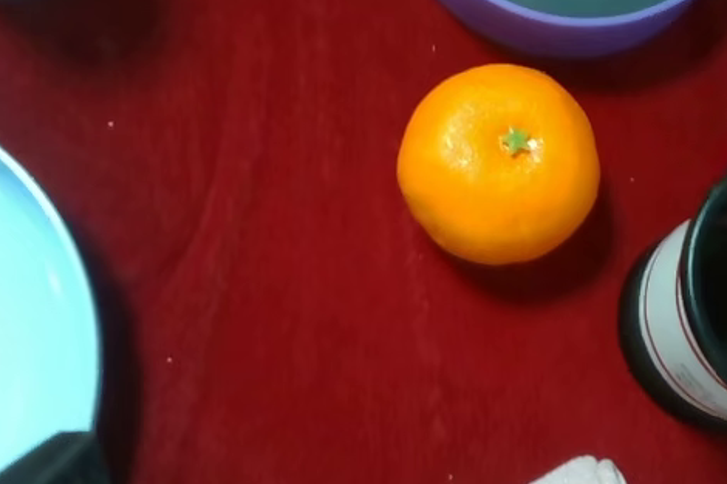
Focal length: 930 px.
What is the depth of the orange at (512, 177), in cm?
34.1
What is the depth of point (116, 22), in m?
0.384
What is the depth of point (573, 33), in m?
0.368
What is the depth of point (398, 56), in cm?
39.2
